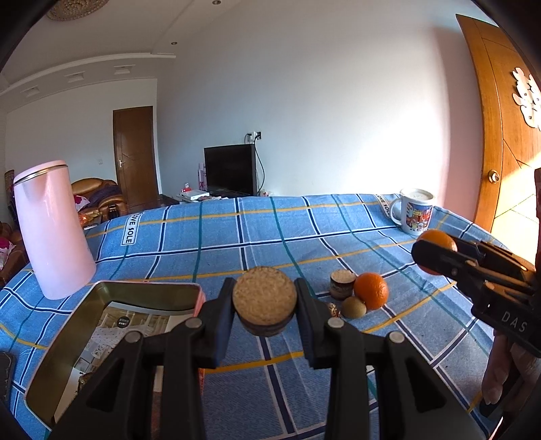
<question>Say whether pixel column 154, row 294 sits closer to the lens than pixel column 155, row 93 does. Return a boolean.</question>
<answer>true</answer>
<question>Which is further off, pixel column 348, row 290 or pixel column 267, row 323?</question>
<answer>pixel column 348, row 290</answer>
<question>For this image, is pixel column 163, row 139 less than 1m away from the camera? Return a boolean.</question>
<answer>false</answer>
